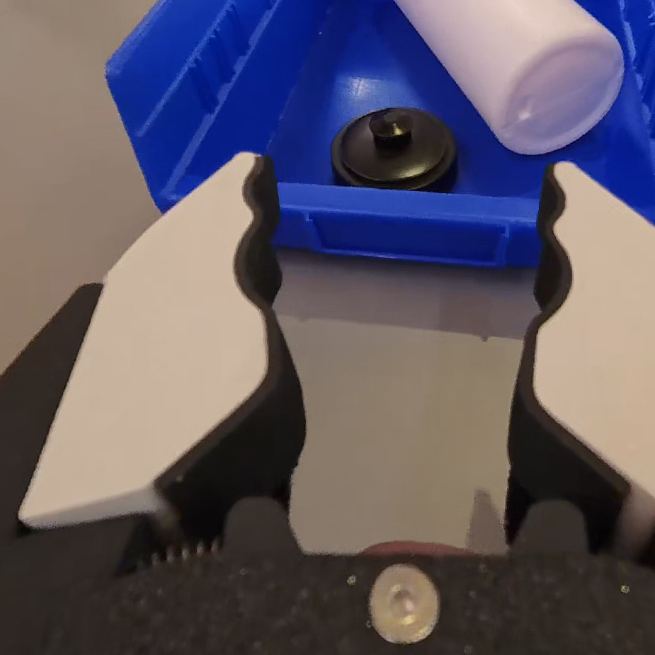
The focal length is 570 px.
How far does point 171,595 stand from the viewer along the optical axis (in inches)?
2.27

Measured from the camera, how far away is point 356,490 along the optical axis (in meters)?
0.217

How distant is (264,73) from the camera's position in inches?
11.73

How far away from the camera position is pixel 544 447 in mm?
72

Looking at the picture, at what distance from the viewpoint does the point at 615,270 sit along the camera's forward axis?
8.6cm

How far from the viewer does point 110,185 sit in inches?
12.47

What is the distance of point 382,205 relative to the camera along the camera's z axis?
21.5 centimetres

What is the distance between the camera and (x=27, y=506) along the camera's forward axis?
7.0cm

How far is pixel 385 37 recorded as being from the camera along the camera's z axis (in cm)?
35.3
